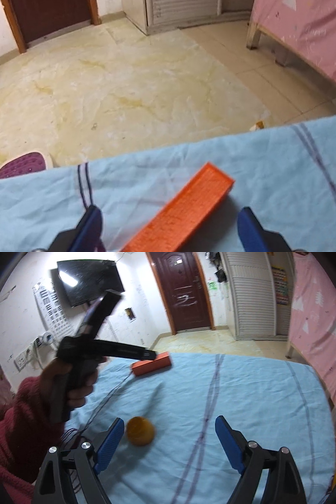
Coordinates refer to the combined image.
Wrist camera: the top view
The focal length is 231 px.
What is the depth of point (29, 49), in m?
1.862
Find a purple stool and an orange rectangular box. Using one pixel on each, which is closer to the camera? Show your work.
Purple stool: at (25, 163), depth ≈ 103.4 cm
Orange rectangular box: at (177, 222), depth ≈ 13.4 cm
Compare the depths: 13.4 < 103.4
Closer to the camera: orange rectangular box
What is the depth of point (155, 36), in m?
1.813
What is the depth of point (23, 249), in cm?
13.7
